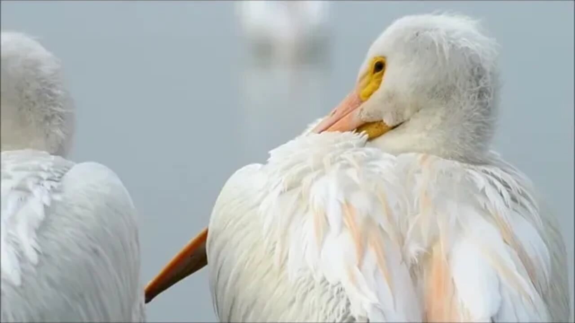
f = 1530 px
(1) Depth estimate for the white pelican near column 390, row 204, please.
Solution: Depth: 1.5m.
